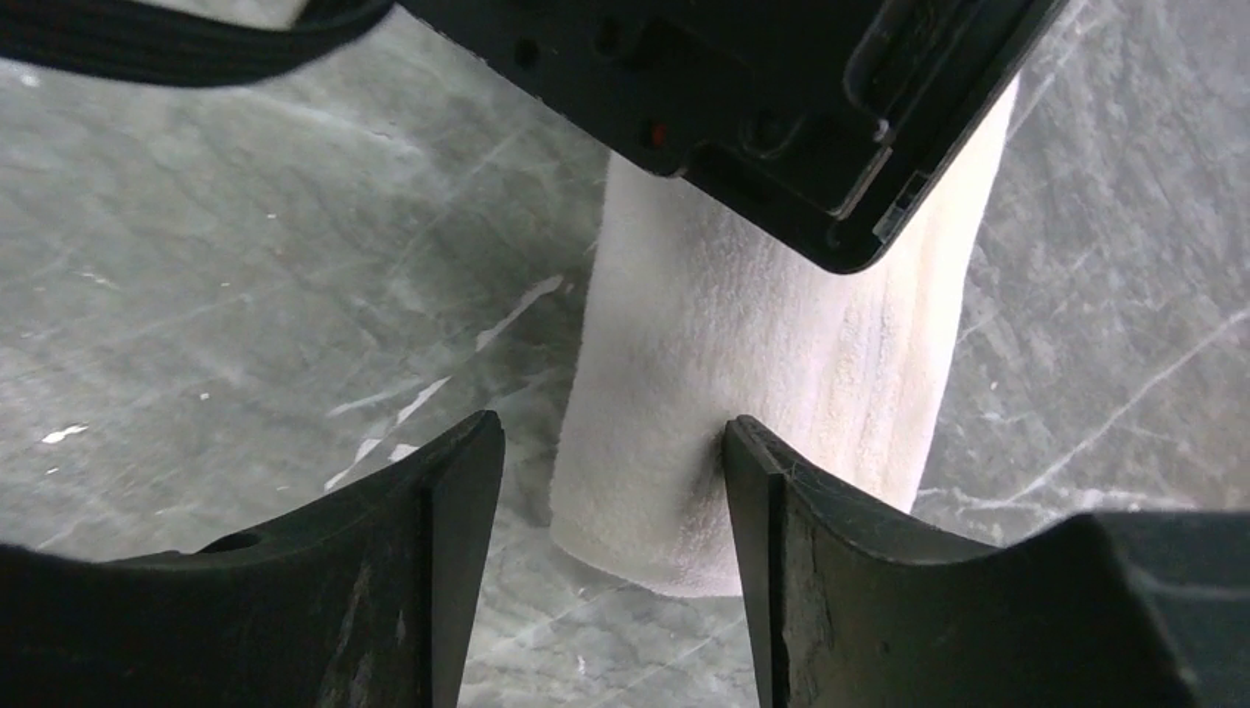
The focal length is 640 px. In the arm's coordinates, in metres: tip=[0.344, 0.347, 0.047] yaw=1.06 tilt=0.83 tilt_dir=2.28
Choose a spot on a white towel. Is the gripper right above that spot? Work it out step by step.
White towel: pixel (727, 332)
Spot straight below the gripper: (595, 419)
Error right in the image ~ 0.032 m
Error up in the image ~ 0.023 m
Image right, in the arm's axes = (cos(yaw), sin(yaw)) = (cos(1.06), sin(1.06)) = (0.489, 0.872)
Image up, in the arm's axes = (-sin(yaw), cos(yaw)) = (-0.872, 0.489)
Move = error right * image right + error up * image up = 0.032 * (0.489, 0.872) + 0.023 * (-0.872, 0.489) = (-0.004, 0.039) m
Target = tip + move = (0.344, 0.347) + (-0.004, 0.039) = (0.340, 0.386) m
Length of the move = sqrt((-0.004)**2 + 0.039**2) = 0.039 m
Lined up (within 0.02 m)? 0.039 >= 0.02, so no
